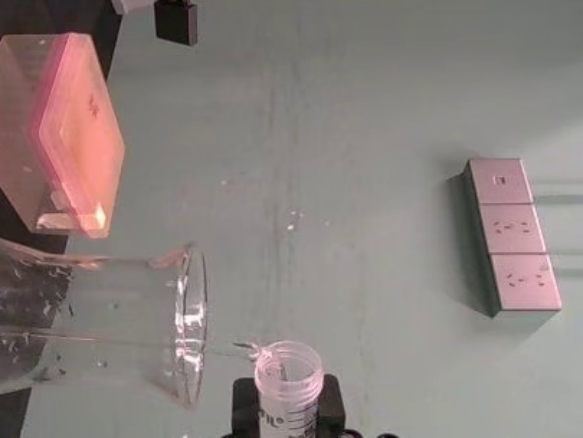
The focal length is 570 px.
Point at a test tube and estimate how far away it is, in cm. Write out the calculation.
Pixel: (288, 366)
Edge pixels: (259, 425), (314, 425)
Apparent size = 314 - 259 = 55 px
Physical size: about 1.4 cm
Depth = focal length * physical size / apparent size = 570 * 1.4 / 55 = 14.5 cm
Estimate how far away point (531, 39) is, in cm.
108.8
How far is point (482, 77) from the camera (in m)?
1.036
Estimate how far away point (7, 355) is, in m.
0.138
